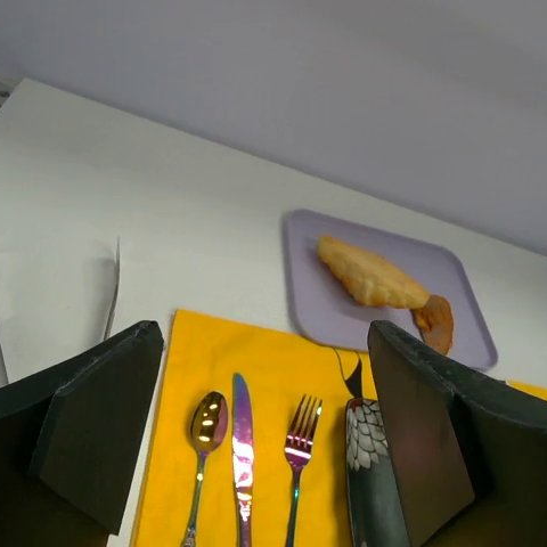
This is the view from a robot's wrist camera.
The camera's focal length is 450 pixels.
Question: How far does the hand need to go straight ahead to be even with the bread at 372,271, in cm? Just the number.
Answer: 27.3

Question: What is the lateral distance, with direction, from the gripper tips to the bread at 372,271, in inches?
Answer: right by 4.7

